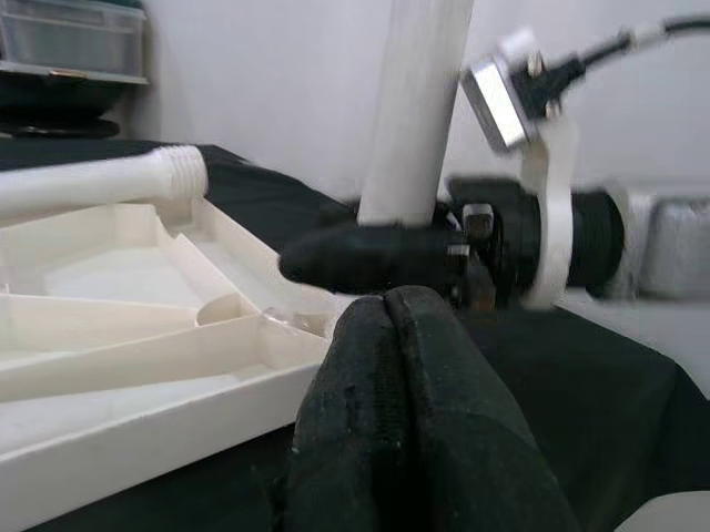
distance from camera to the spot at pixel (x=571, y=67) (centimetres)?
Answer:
16.7 centimetres from the camera.
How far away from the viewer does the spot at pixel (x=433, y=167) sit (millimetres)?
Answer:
About 206 millimetres.
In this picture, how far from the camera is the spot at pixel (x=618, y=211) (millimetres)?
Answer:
Looks like 197 millimetres.
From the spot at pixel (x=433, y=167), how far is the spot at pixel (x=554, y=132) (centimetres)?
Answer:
It's about 5.2 centimetres.
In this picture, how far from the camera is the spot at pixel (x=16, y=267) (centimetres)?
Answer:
About 33.6 centimetres.
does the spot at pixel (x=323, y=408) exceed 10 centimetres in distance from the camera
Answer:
no
